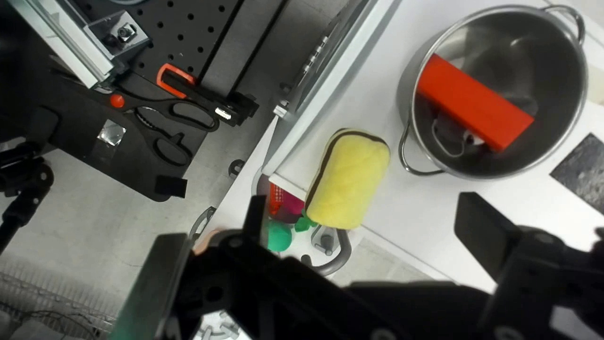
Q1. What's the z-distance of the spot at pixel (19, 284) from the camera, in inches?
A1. 51 in

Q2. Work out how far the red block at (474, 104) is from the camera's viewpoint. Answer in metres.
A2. 0.25 m

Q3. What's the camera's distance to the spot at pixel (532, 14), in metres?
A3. 0.22 m

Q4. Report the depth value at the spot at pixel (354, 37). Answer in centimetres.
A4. 23 cm

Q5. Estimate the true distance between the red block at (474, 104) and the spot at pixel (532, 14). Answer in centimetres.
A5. 6 cm

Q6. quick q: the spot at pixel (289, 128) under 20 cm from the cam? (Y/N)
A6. N

